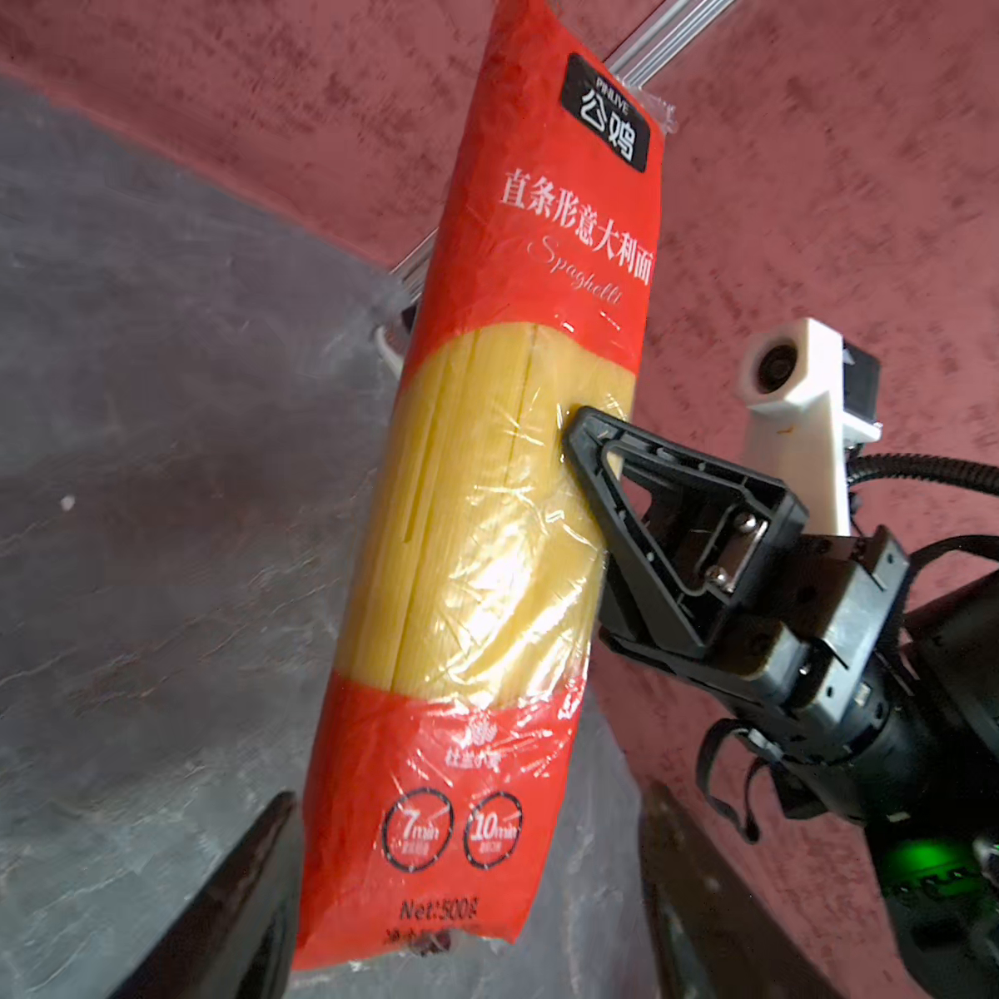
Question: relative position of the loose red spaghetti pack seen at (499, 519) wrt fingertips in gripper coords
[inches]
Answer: Right: 0.4 inches / up: 0.3 inches / forward: 3.4 inches.

